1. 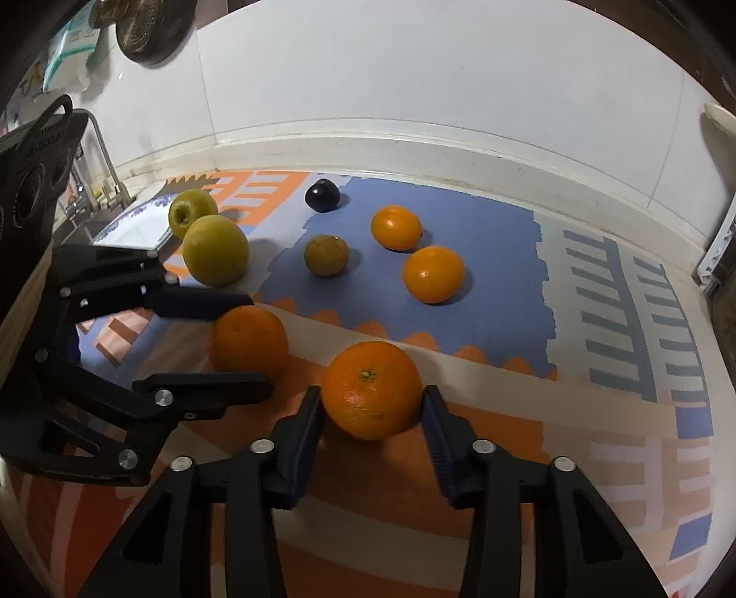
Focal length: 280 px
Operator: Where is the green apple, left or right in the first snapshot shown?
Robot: left
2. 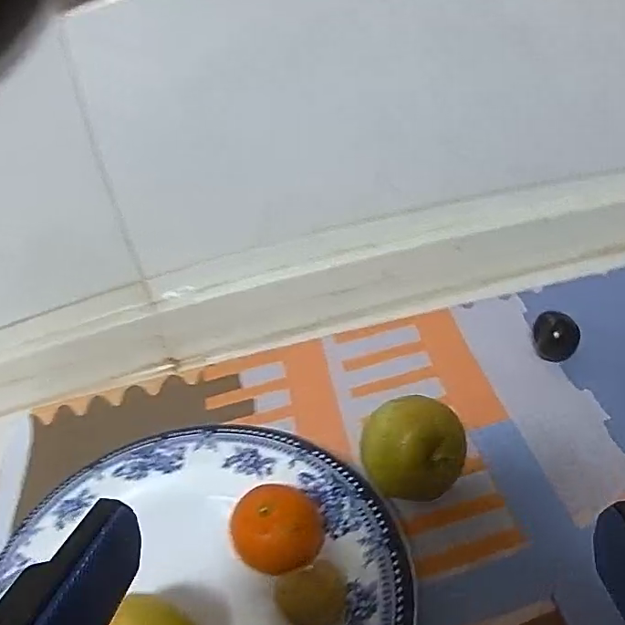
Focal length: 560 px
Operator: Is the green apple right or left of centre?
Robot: right
